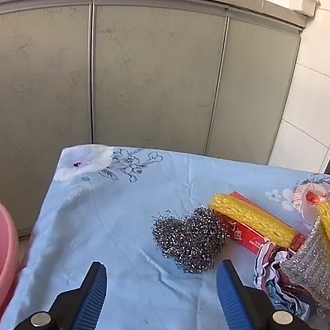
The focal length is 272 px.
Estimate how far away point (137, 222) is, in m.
0.277
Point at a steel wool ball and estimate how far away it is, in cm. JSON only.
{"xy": [190, 237], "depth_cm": 21.8}
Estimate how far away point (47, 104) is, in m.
0.582
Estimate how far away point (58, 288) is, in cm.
20.5
